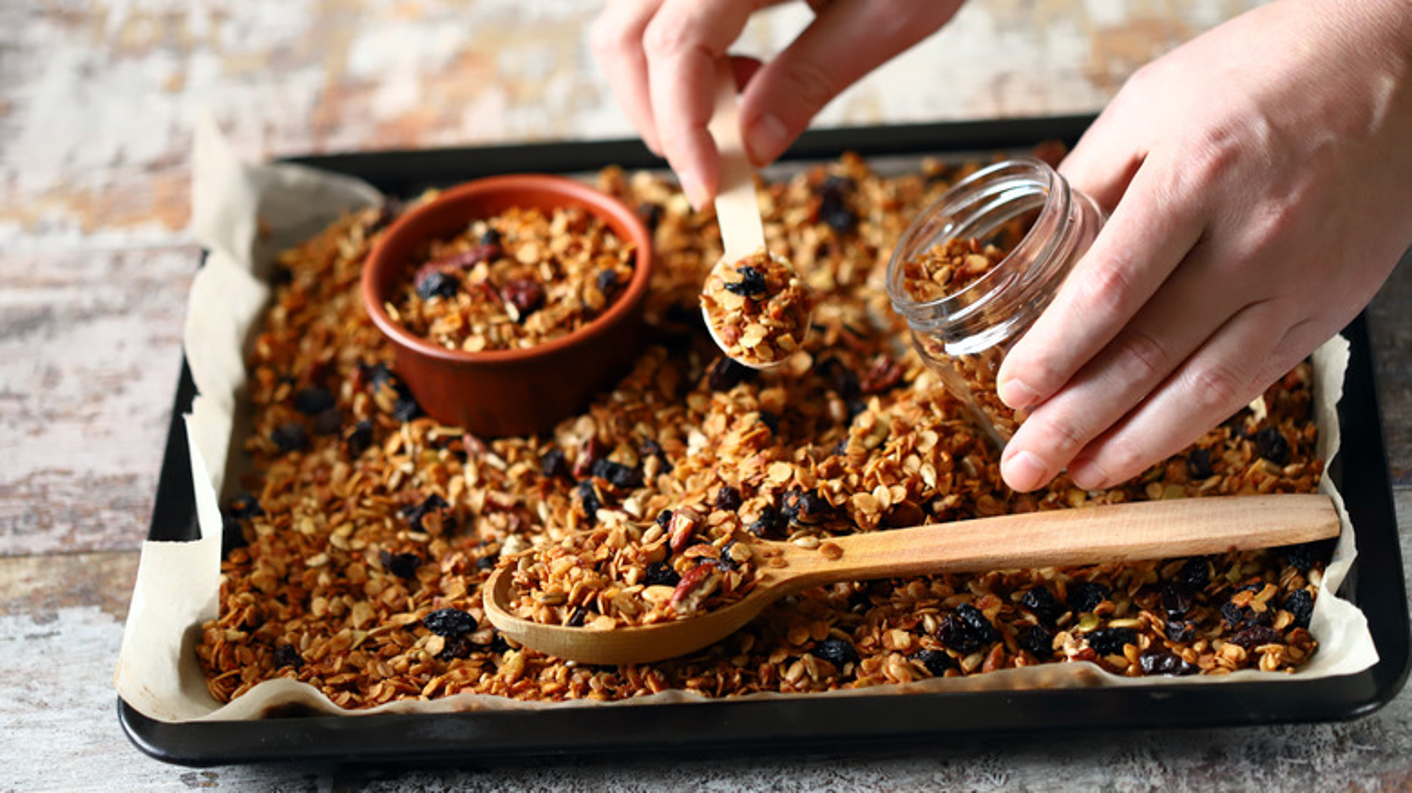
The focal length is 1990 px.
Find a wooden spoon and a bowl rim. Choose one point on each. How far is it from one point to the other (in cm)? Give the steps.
Wooden spoon: pixel (947, 553), depth ≈ 56.8 cm
Bowl rim: pixel (495, 187), depth ≈ 68.4 cm
Offset across the image ≈ 18.3 cm
Depth offset = 68.4 − 56.8 = 11.6 cm
Straight-line distance = √(offset across the image² + depth offset²) = √(18.3² + 11.6²) = 21.7 cm
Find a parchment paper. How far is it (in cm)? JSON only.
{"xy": [214, 415], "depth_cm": 64.5}
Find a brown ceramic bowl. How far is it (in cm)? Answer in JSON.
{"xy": [507, 370], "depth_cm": 62.5}
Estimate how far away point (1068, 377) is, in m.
0.55
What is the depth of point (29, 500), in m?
0.67
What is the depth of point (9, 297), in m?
0.74
